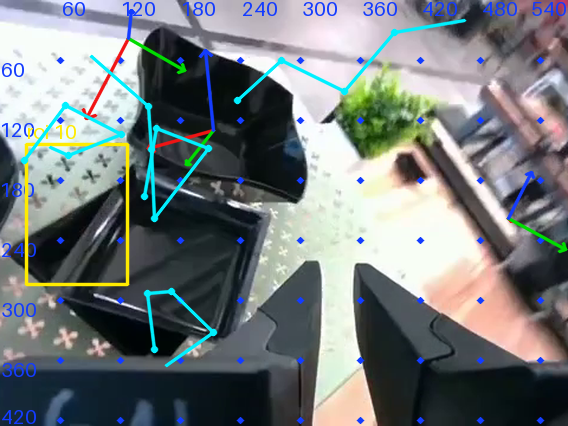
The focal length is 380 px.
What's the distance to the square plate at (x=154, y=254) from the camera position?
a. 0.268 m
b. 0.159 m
b
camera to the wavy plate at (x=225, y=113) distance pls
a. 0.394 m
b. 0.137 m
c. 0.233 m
c
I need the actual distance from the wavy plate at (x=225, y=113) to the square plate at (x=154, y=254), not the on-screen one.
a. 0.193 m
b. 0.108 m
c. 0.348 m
b
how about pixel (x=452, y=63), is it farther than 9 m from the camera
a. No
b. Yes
a
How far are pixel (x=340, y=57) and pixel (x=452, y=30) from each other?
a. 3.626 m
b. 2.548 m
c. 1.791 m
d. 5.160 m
b
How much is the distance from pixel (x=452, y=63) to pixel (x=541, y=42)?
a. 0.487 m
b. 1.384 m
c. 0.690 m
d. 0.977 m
d
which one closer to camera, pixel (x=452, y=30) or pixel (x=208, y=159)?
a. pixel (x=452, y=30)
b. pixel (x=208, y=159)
b
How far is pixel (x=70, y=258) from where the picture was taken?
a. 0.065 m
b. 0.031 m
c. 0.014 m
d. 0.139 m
d
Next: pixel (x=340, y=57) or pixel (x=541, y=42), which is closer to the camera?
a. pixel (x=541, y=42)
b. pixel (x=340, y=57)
b
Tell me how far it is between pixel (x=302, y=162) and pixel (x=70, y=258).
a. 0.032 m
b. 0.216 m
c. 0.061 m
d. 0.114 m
d
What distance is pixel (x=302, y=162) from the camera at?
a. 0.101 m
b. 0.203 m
b
